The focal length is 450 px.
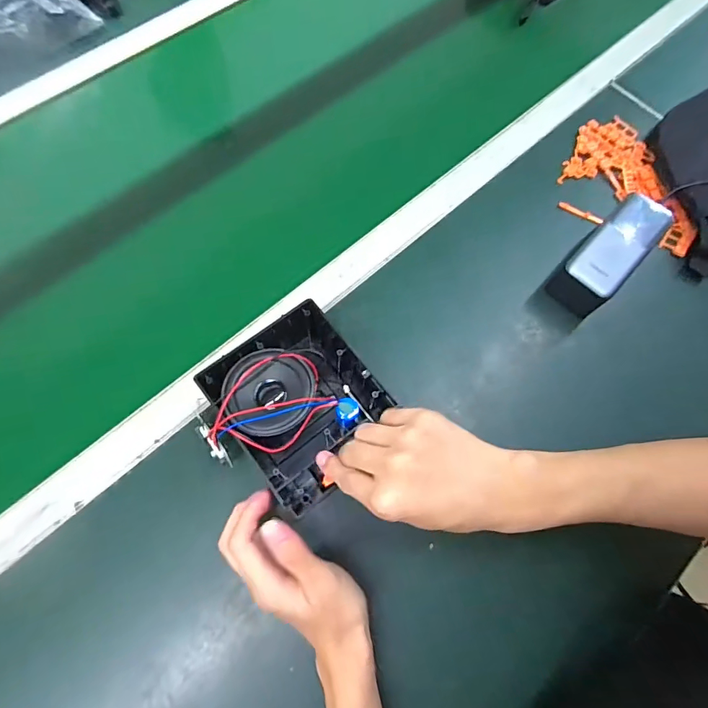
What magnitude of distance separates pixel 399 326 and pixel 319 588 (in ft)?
0.836

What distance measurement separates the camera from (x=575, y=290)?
44.1cm

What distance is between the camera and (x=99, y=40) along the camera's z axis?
1.983ft

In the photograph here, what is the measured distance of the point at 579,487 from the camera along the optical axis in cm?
29.6

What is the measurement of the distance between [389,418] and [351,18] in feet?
2.447

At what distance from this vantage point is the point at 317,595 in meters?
0.307

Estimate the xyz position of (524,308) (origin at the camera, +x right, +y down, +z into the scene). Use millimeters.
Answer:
(179, -47, 467)

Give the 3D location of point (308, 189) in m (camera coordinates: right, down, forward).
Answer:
(-0.074, -0.267, 0.721)

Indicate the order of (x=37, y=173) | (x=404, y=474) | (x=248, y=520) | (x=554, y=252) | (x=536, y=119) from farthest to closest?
(x=37, y=173), (x=536, y=119), (x=554, y=252), (x=248, y=520), (x=404, y=474)

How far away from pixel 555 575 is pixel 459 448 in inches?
8.58

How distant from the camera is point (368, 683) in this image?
12.43 inches

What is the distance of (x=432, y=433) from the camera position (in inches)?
11.20

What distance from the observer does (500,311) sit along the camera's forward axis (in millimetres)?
464

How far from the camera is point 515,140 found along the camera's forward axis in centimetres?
54.9

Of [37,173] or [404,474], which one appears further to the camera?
[37,173]

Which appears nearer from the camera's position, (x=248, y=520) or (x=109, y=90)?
(x=248, y=520)

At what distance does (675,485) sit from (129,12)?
33.01 inches

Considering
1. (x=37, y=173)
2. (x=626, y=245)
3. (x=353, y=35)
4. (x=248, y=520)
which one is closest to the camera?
(x=248, y=520)

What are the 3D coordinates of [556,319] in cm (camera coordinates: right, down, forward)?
(21.1, -3.6, 46.3)

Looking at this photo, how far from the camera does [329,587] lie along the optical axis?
1.005 feet

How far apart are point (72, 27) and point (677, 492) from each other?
83.6 cm

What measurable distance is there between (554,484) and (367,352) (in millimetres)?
218

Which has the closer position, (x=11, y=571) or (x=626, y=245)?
(x=11, y=571)
